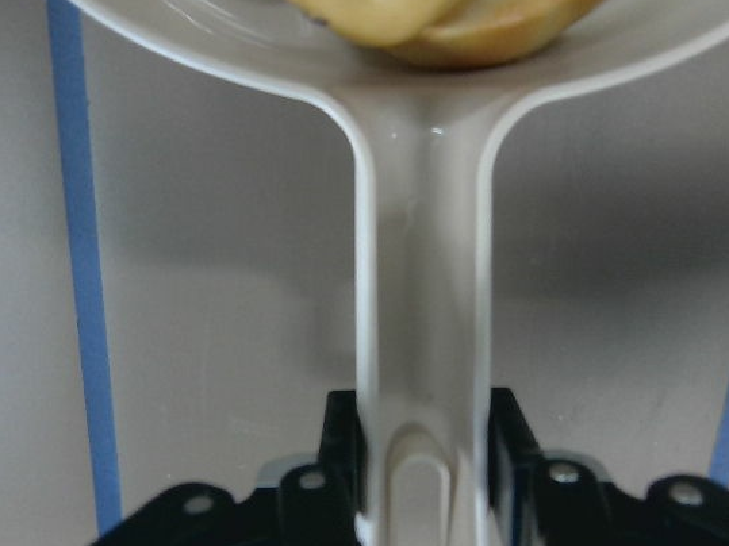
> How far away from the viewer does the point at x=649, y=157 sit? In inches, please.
about 8 in
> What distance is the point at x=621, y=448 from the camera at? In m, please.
about 0.24 m
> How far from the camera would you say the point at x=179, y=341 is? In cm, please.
about 23 cm
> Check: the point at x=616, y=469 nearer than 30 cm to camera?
yes
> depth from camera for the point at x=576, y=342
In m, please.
about 0.23 m
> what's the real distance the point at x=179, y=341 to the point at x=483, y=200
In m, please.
about 0.13 m
